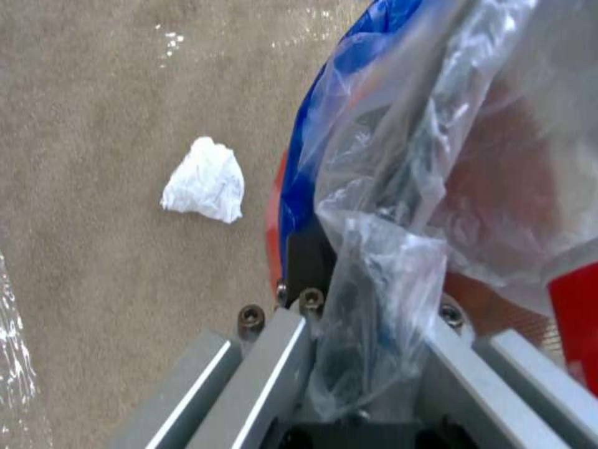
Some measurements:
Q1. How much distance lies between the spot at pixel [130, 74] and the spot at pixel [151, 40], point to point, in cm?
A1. 4.7 centimeters

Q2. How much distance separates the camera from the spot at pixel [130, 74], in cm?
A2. 41.0 centimeters

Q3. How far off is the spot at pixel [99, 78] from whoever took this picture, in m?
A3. 0.397 meters

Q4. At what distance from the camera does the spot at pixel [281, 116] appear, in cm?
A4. 49.6 centimeters

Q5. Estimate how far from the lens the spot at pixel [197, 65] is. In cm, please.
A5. 44.4 centimeters

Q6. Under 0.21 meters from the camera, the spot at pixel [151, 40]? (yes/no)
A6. No

